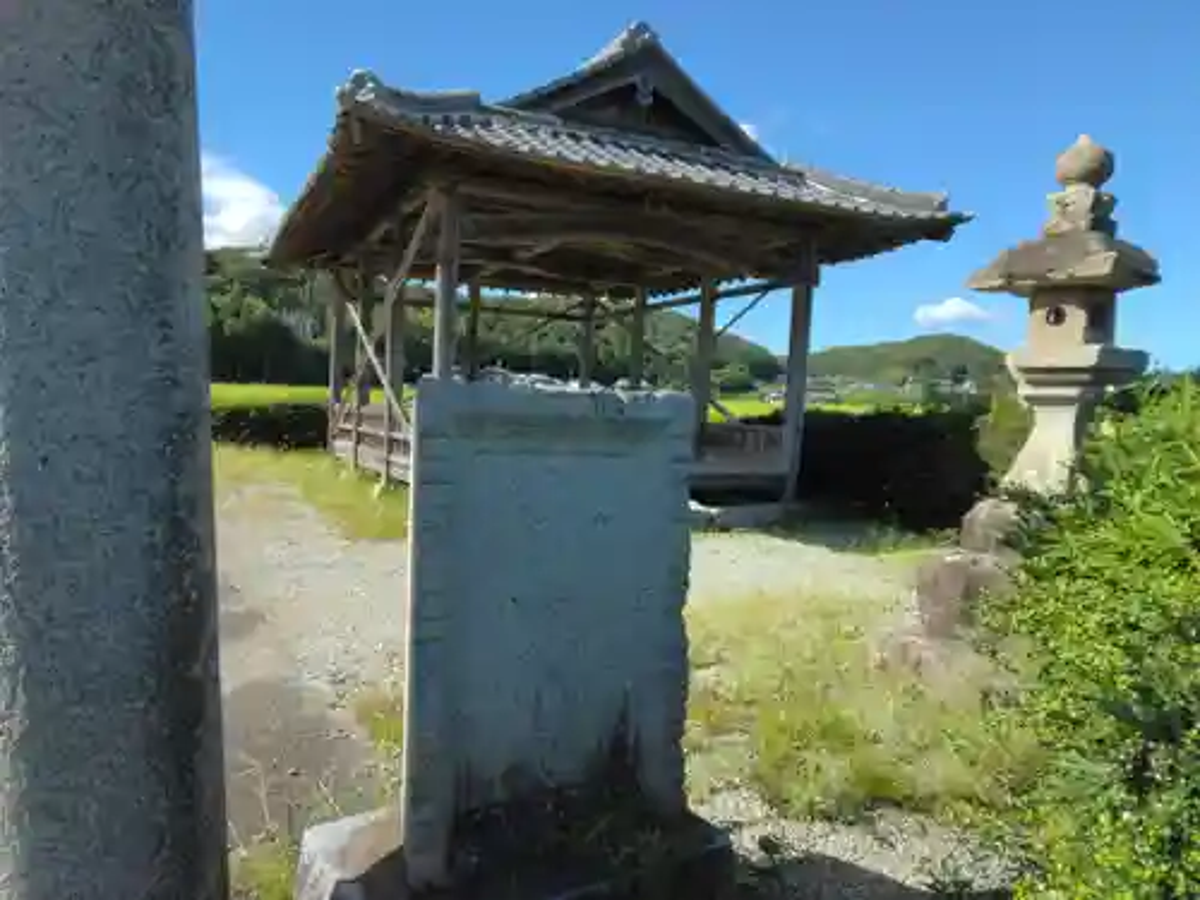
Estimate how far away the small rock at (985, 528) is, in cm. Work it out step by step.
Edge pixels: (961, 524), (1017, 524)
Real size ≈ 27.4 cm
Apparent size = 1017 - 961 = 56 px
Focal length ≈ 820 px
Distance = focal length × real size / apparent size = 820 × 27.4 / 56 = 401.2 cm
